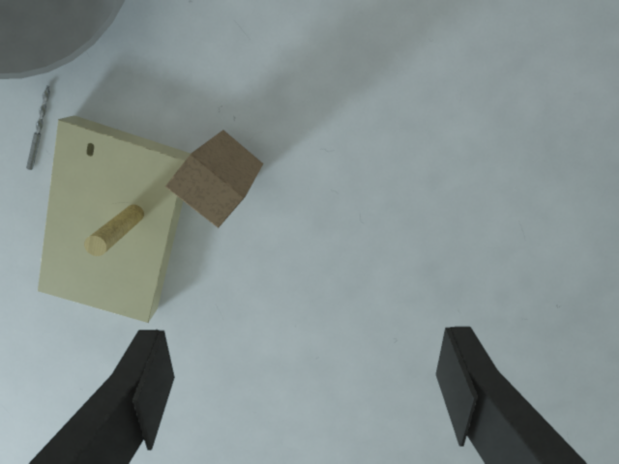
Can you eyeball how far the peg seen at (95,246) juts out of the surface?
5.5 centimeters
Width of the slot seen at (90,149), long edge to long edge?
0.4 centimeters
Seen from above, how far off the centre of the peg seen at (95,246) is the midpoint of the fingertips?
11.7 centimeters
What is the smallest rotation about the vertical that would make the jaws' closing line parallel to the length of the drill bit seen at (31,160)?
65°
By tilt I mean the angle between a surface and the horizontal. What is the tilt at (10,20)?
31°
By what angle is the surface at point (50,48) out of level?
48°
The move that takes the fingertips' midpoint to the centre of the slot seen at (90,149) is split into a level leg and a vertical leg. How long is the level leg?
14.4 centimeters
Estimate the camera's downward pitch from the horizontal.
69°
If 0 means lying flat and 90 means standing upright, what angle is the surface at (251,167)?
90°
